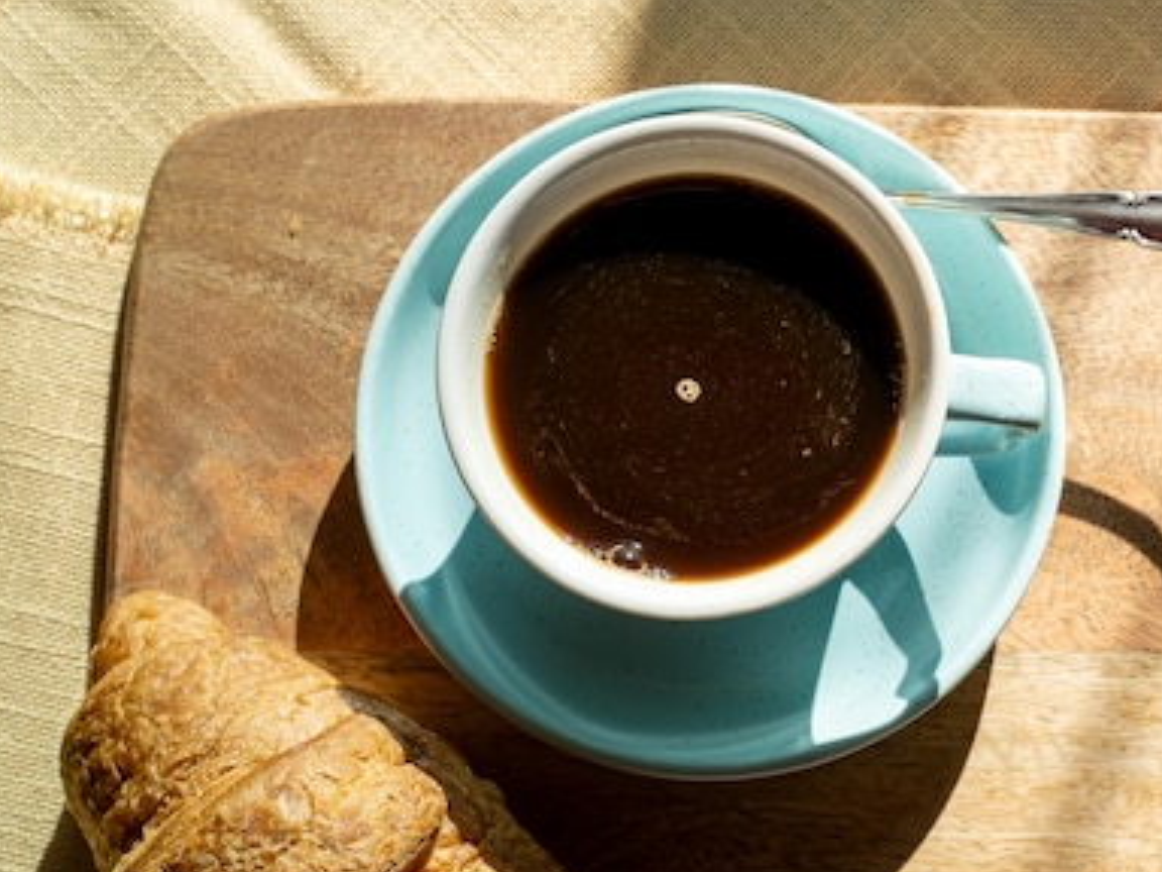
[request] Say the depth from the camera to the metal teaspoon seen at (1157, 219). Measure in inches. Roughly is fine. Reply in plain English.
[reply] From the viewpoint of this photo, the metal teaspoon seen at (1157, 219) is 22 in away.
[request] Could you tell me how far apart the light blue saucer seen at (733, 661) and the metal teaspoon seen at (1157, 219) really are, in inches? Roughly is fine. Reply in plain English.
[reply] The 3D distance between the light blue saucer seen at (733, 661) and the metal teaspoon seen at (1157, 219) comes to 5 in.
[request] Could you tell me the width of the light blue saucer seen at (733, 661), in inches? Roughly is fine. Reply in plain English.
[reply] Width-wise, the light blue saucer seen at (733, 661) comes in at 6 in.
